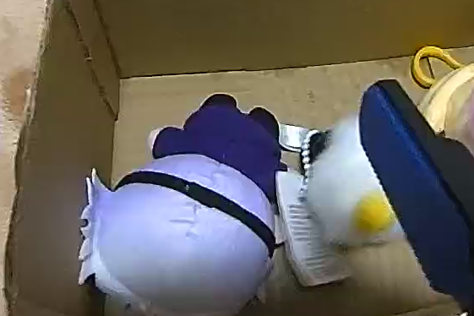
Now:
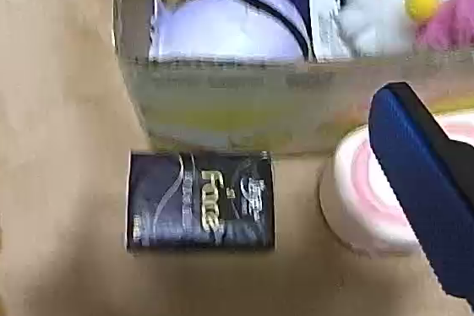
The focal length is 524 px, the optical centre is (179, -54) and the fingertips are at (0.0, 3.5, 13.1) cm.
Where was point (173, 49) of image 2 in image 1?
[108, 253]
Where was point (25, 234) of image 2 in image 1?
out of view
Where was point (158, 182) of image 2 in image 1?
out of view
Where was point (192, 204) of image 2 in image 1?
out of view
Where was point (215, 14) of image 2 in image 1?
[156, 214]
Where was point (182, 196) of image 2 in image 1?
out of view
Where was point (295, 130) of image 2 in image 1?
out of view
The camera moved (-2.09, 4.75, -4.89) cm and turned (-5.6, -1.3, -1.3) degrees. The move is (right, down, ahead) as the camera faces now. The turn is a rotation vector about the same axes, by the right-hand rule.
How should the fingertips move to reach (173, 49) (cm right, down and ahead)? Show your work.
In image 1: (108, 253)
Lens distortion: too large to triangulate
Estimated depth ≈ 21.9 cm
Right of the camera = (x - centre x) · depth / focal length = (173 - 179) · 21.9 / 524 = -0.3 cm
Down from the camera = (y - centre y) · depth / focal length = (49 - (-54)) · 21.9 / 524 = 4.3 cm
Offset = (right, down, depth) - fingertips = (-0.3, 4.3, 21.9) - (0.0, 3.5, 13.1) = (-0.3, 0.8, 8.8) cm
Between the fingers? no
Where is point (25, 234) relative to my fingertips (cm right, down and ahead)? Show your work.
In image 1: out of view, so can't triangulate
Estimated depth ≈ 21.5 cm
Right of the camera ≈ -7.3 cm
Down from the camera ≈ 13.7 cm
Offset = (right, down, depth) - fingertips = (-7.3, 13.7, 21.5) - (0.0, 3.5, 13.1) = (-7.3, 10.2, 8.4) cm
Between the fingers? no
